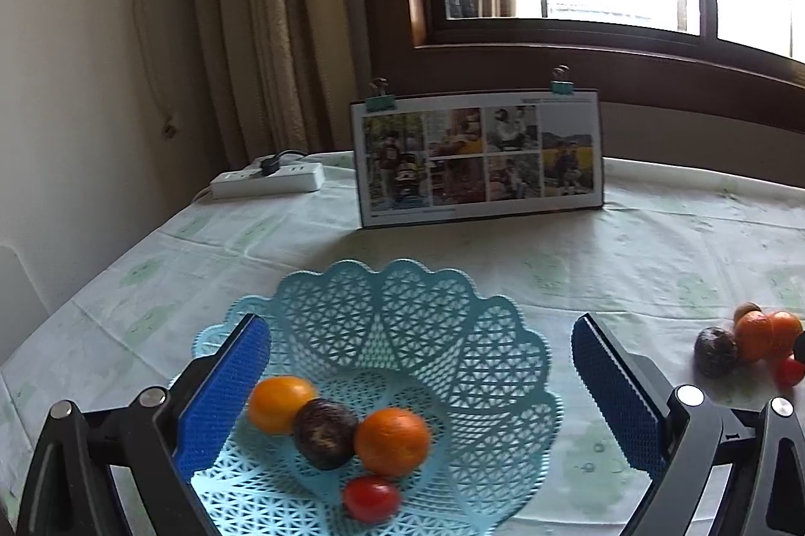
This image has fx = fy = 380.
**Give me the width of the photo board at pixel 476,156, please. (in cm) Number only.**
14.2

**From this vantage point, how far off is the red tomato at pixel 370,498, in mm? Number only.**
144

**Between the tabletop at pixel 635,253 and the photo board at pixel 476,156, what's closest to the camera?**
tabletop

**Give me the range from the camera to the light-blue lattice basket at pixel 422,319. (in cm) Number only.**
26.1

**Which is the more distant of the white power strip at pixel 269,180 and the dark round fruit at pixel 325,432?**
white power strip

